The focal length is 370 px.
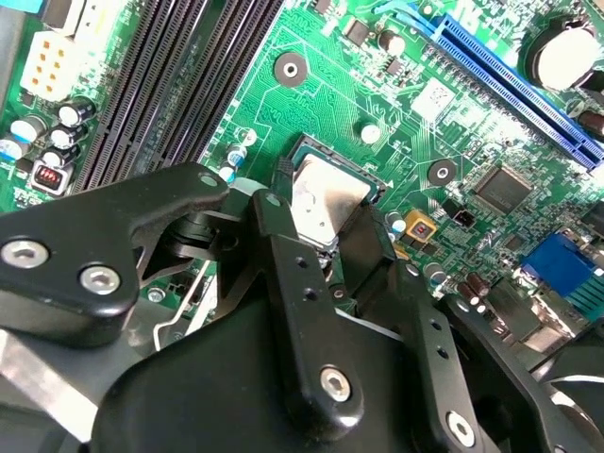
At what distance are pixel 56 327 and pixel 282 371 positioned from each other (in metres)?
0.037

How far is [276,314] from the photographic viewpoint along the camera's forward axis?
0.075 metres

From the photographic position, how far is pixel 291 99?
0.450 ft

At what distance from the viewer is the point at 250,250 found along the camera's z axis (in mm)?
100

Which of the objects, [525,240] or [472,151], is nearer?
[472,151]

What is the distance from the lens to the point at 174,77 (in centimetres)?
12.7

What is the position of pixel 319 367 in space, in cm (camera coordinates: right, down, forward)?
(0.3, 2.5, 6.4)

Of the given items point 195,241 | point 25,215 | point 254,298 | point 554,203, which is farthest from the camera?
point 554,203

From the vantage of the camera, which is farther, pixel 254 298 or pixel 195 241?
pixel 195 241

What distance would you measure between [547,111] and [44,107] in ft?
0.595

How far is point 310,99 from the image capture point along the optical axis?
0.137 meters

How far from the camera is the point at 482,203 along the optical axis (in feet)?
0.537

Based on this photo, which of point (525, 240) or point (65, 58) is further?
point (525, 240)

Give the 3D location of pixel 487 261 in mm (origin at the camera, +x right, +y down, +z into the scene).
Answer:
(91, 18, 181)

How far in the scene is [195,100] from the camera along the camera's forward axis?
128 millimetres

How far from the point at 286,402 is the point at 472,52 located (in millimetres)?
122

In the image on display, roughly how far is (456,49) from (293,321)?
106 millimetres

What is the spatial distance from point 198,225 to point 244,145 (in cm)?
5.1

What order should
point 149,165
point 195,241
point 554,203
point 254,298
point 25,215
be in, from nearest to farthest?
1. point 25,215
2. point 254,298
3. point 195,241
4. point 149,165
5. point 554,203

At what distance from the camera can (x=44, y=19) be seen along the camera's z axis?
0.358ft

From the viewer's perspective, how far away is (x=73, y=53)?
0.383 feet

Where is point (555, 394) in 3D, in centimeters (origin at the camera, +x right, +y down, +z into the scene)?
(9.9, 6.6, 14.3)

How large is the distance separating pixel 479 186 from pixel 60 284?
15.4cm
